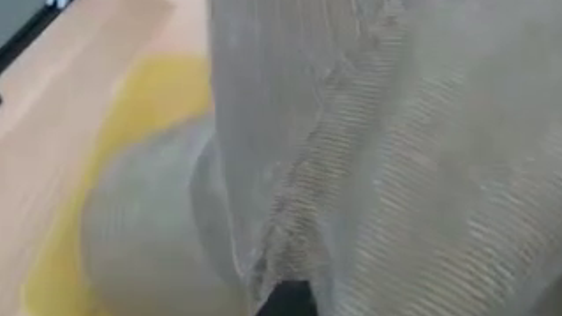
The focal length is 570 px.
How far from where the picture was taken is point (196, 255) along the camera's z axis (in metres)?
0.260

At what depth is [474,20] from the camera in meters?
0.092

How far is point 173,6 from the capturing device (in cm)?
49.4

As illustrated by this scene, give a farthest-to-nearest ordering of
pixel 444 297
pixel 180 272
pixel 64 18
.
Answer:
pixel 64 18 → pixel 180 272 → pixel 444 297

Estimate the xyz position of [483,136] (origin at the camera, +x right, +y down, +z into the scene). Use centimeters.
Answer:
(2.8, -0.3, 8.0)

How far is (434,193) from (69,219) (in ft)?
0.844

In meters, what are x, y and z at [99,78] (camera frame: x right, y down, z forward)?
(-0.139, -0.060, 0.439)

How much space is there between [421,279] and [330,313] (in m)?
0.014

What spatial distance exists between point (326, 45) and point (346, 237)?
0.041 m

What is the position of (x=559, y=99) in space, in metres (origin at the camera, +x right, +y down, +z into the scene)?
(0.038, -0.008, 0.078)

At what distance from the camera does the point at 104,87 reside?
0.433 metres

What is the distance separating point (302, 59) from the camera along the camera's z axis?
4.55 inches

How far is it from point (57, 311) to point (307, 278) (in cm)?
23.3

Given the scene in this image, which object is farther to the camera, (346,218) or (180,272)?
(180,272)

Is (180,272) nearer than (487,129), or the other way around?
(487,129)

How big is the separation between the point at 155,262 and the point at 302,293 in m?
0.189

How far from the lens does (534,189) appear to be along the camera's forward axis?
0.073 meters

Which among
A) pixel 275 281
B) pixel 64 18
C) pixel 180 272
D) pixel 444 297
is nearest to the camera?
pixel 444 297

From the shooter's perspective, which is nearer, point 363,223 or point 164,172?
point 363,223

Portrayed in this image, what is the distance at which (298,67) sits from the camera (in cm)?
11.6

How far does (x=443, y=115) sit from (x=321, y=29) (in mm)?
37

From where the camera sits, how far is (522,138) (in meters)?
0.077

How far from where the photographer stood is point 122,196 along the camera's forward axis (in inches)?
11.44
